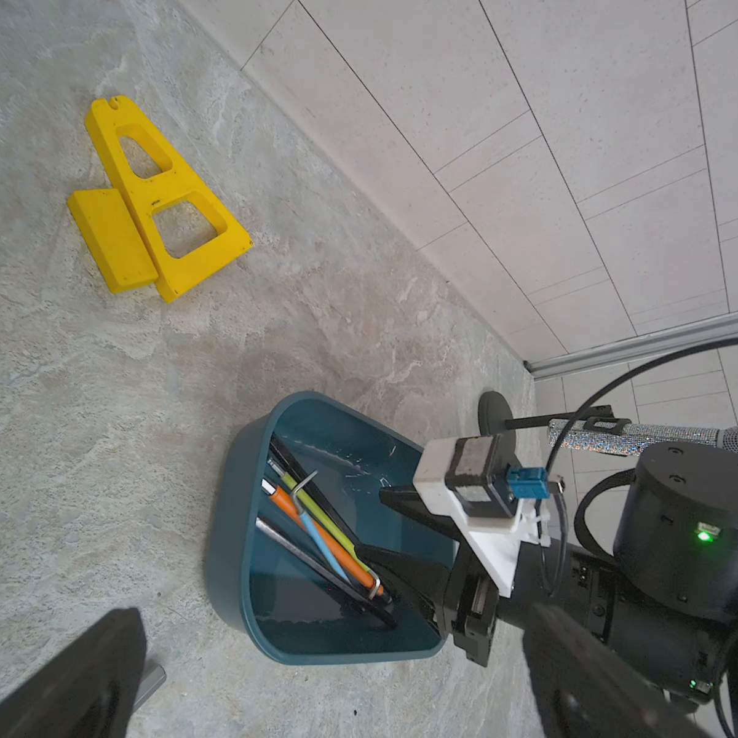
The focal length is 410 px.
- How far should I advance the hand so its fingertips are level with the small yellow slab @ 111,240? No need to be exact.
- 213 mm ahead.
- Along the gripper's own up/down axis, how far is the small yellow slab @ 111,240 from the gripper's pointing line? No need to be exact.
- Offset is 48 mm up.
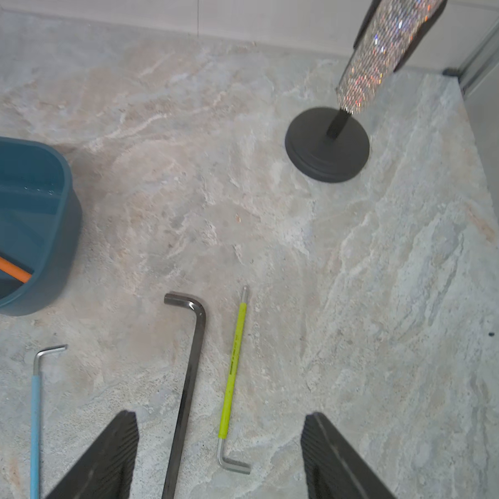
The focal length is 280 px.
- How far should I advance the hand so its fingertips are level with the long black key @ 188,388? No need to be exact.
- 129 mm ahead.
